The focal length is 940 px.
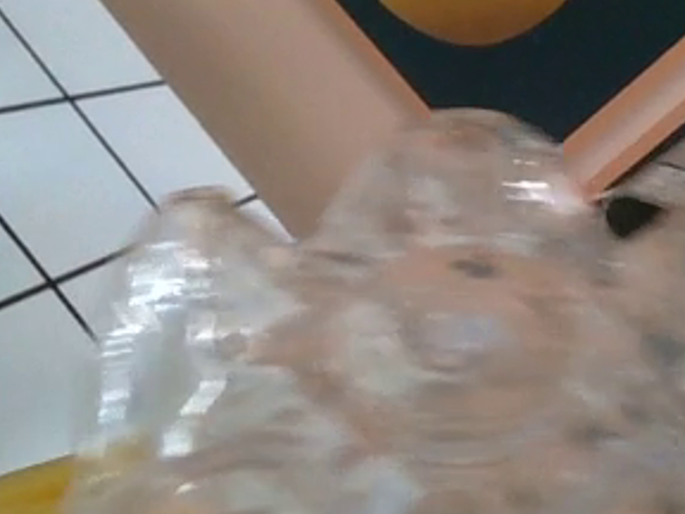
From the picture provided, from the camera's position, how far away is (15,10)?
0.59 meters

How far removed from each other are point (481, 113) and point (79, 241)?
0.27 m

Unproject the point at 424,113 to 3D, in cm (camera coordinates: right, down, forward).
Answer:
(5.7, -10.0, 64.8)

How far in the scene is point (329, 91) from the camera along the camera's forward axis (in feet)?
2.20

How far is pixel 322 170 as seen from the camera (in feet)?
2.25

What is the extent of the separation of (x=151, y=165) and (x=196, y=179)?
0.03m

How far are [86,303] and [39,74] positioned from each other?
15.9cm

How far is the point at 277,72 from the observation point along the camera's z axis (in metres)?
0.68

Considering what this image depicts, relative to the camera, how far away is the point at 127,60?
0.63m

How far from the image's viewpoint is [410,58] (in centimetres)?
64.1

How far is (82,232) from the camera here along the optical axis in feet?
1.68

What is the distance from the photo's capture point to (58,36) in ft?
1.97

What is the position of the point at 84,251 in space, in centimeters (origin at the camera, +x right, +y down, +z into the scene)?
(-12.9, -0.5, 50.5)

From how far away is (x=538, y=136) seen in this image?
617 mm

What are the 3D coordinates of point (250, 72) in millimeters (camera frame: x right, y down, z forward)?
(-65, -134, 688)
